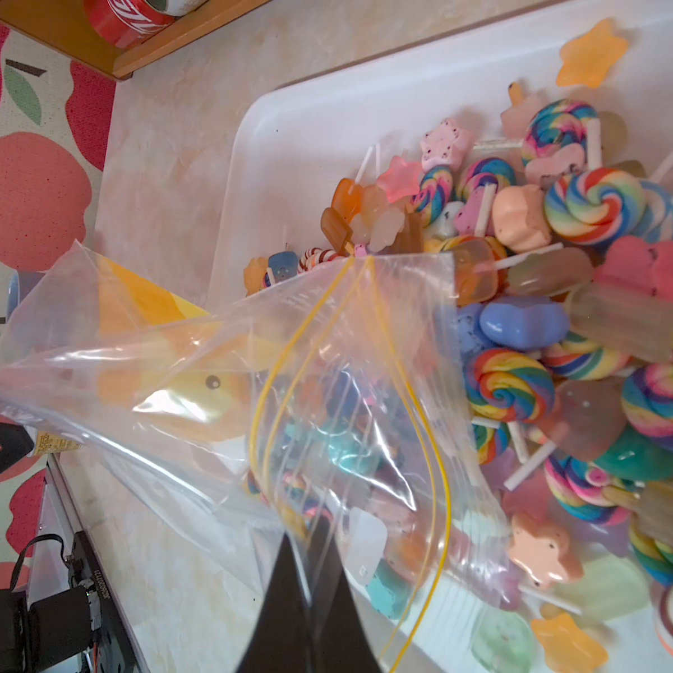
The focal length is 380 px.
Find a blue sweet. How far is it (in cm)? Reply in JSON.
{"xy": [526, 323], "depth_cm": 11.6}
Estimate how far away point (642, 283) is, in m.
0.106
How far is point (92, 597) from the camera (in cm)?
43.6
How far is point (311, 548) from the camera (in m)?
0.081
